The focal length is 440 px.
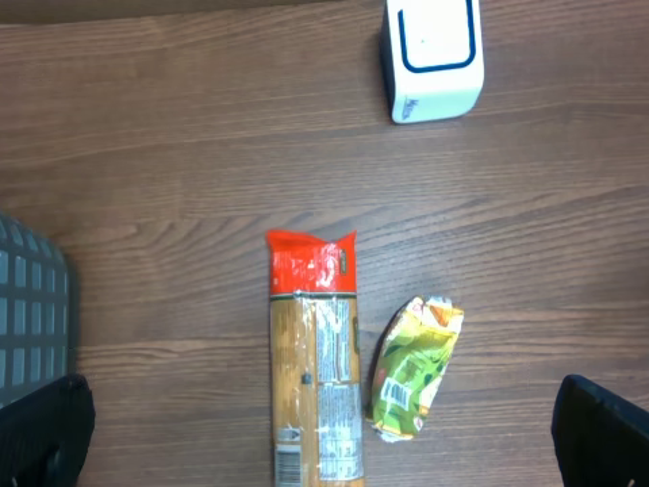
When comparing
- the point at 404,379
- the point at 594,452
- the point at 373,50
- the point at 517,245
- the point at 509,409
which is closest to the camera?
the point at 594,452

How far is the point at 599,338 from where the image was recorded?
0.443 metres

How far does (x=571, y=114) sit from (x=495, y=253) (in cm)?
18.5

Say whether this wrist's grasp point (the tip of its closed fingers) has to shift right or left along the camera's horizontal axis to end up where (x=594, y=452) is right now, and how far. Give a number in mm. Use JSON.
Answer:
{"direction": "right", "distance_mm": 49}

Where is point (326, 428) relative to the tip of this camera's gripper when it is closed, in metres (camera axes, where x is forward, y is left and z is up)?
(0.298, -0.005, -0.132)

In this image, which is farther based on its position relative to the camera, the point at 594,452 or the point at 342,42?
the point at 342,42

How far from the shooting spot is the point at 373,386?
0.395 metres

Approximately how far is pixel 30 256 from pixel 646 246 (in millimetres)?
590

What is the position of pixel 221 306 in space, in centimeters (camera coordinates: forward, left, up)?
(44.8, 10.6, -6.4)

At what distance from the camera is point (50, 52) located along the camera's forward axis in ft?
1.659

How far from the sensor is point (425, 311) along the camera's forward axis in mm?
415

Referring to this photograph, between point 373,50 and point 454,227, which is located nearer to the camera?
point 454,227

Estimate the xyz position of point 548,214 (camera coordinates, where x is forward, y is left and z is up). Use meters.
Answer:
(0.468, -0.237, 0.031)

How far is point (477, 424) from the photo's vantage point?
16.80 inches

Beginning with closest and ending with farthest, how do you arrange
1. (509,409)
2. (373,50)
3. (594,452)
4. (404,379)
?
(594,452) < (404,379) < (509,409) < (373,50)

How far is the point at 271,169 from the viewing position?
0.477 meters

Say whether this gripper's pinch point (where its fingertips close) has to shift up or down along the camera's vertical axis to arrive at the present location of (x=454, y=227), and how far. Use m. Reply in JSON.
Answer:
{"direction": "up", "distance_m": 0.050}

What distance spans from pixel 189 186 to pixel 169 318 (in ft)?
0.467

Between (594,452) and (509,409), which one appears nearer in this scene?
(594,452)

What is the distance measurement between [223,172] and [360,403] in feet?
0.907

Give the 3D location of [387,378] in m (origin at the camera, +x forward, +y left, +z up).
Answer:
(0.389, -0.055, -0.119)

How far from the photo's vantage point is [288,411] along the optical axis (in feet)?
1.316

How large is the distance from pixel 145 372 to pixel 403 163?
34.5 cm

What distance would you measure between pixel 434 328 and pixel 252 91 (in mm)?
323

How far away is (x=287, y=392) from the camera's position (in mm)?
404

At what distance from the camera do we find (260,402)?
0.429 meters

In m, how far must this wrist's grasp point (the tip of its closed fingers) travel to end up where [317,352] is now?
0.316
